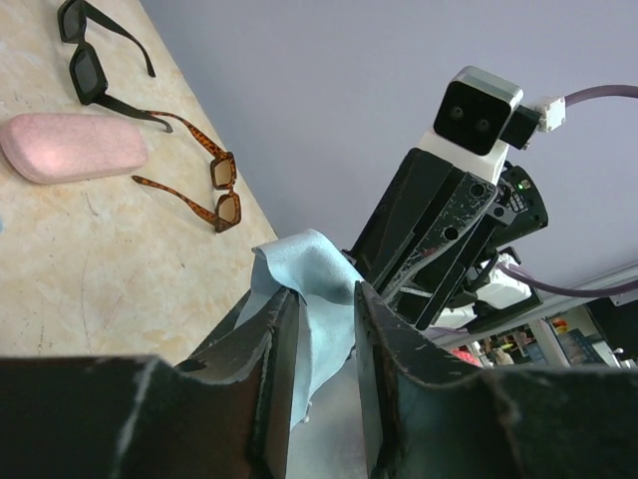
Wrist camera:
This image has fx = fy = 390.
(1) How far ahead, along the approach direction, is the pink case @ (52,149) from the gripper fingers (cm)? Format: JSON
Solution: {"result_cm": 19.7}
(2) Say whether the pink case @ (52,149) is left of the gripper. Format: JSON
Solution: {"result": true}
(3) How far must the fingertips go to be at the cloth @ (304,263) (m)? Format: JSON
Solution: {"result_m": 0.015}
